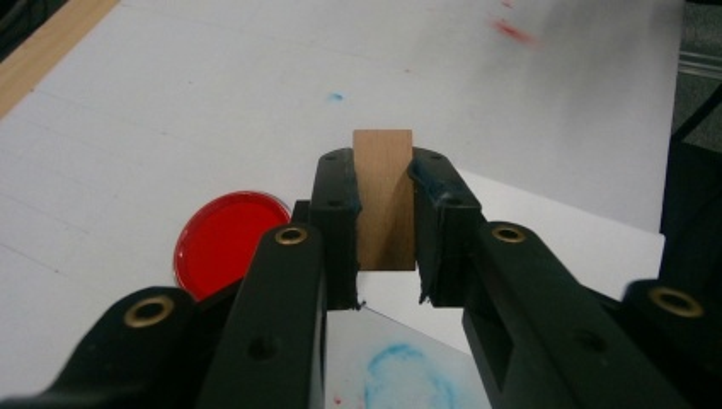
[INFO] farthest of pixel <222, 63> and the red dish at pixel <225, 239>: pixel <222, 63>
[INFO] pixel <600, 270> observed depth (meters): 0.208
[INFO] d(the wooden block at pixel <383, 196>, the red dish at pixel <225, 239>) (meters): 0.157
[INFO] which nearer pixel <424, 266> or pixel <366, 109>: pixel <424, 266>
